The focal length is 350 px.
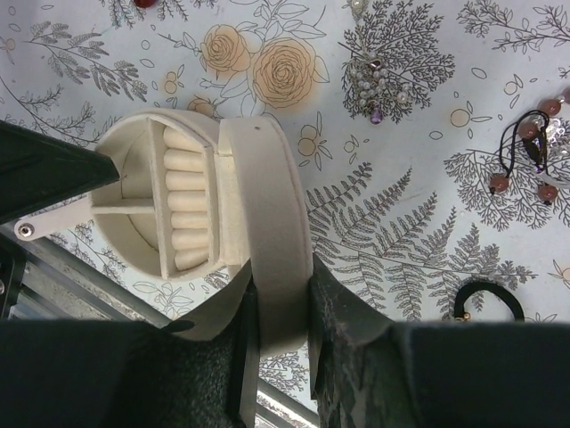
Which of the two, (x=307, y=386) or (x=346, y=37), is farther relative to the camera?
(x=307, y=386)

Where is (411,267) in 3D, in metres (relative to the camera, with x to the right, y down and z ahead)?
(0.069, 0.027, 0.195)

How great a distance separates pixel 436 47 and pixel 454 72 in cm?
1.6

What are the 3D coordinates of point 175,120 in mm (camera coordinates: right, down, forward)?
(-59, -51, 182)

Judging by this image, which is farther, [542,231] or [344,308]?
[542,231]

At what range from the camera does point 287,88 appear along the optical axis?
0.20m

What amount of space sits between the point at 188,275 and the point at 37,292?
0.17 meters

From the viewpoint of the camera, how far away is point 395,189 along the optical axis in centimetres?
19.1

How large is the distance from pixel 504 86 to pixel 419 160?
0.05 m

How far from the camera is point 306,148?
202mm

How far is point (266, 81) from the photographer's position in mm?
203

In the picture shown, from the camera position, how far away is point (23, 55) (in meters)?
0.25

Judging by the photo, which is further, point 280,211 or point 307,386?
point 307,386

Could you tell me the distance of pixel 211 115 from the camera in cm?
21.6

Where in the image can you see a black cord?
(530, 147)

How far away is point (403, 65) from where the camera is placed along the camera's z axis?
181 millimetres

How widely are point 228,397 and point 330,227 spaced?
5.92 inches

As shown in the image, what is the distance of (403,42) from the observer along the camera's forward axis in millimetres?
179
